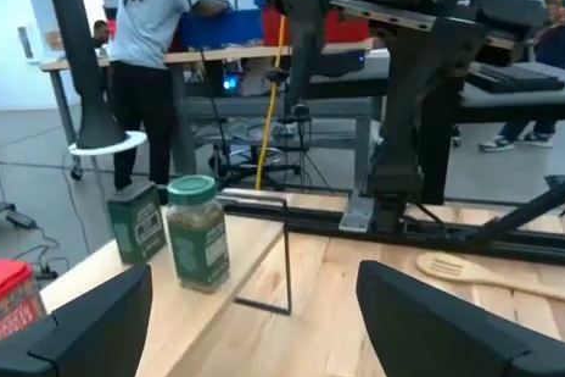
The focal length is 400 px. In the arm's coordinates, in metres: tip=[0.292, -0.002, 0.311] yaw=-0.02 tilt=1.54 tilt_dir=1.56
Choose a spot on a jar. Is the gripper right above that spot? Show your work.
Jar: at (195, 212)
Where the gripper would land: below the picture
Error right in the picture ≈ -0.045 m
Error up in the picture ≈ 0.237 m
Picture right, in the arm's axes = (cos(yaw), sin(yaw)) = (cos(-0.02), sin(-0.02)) = (1.000, -0.020)
Picture up, in the arm's axes = (-sin(yaw), cos(yaw)) = (0.020, 1.000)
Move = error right × picture right + error up × picture up = -0.045 × (1.000, -0.020) + 0.237 × (0.020, 1.000) = (-0.040, 0.238) m
Goal = tip + move = (0.292, -0.002) + (-0.040, 0.238) = (0.252, 0.236) m
Distance to move = √((-0.040)² + 0.238²) = 0.241 m
Lined up (within 0.02 m)? 0.241 ≥ 0.02, so no
